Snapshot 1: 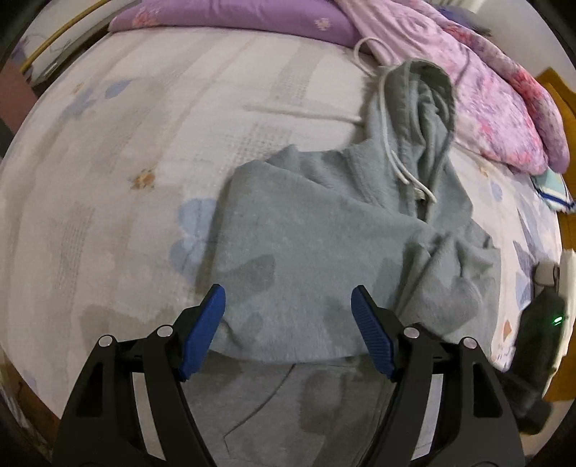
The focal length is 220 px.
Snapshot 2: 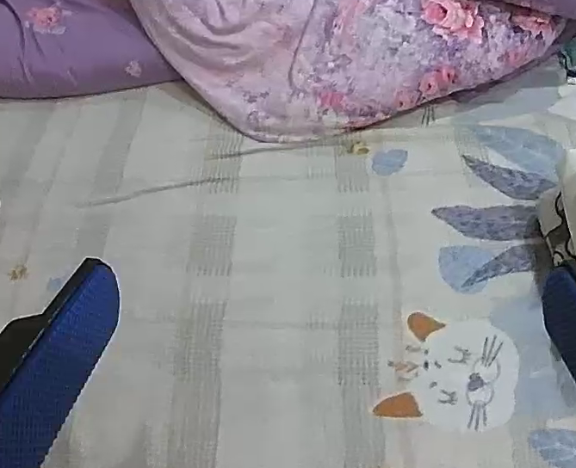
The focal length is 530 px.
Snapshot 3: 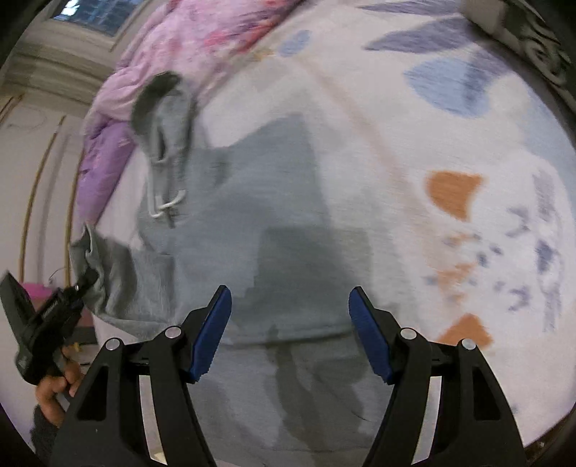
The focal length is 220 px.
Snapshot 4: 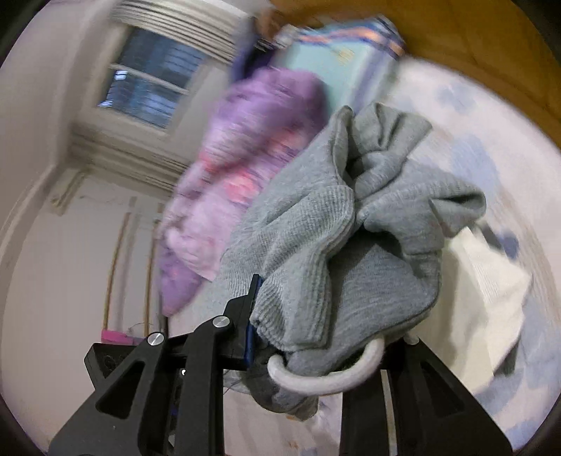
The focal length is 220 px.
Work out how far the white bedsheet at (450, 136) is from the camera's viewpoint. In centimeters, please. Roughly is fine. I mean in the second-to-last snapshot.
around 14 centimeters
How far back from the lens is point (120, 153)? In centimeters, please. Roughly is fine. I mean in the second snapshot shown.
around 96 centimeters
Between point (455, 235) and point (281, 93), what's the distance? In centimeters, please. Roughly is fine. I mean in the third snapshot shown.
around 25 centimeters
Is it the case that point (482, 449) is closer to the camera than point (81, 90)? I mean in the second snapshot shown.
yes
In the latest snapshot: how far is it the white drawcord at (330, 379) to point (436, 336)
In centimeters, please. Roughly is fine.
around 31 centimeters
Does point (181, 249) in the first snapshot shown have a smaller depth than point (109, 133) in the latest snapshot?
yes
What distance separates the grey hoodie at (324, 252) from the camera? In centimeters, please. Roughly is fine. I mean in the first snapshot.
around 22 centimeters
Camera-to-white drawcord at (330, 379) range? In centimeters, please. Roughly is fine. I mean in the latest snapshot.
around 6 centimeters
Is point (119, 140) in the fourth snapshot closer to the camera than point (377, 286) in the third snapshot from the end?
no
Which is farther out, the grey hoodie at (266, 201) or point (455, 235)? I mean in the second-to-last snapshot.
the grey hoodie at (266, 201)
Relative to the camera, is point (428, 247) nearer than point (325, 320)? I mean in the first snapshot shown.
no
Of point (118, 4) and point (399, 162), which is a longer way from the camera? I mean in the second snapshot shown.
point (118, 4)
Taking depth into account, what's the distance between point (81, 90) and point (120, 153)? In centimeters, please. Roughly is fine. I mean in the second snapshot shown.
around 21 centimeters
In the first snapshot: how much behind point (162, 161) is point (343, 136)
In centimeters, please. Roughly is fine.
around 4 centimeters
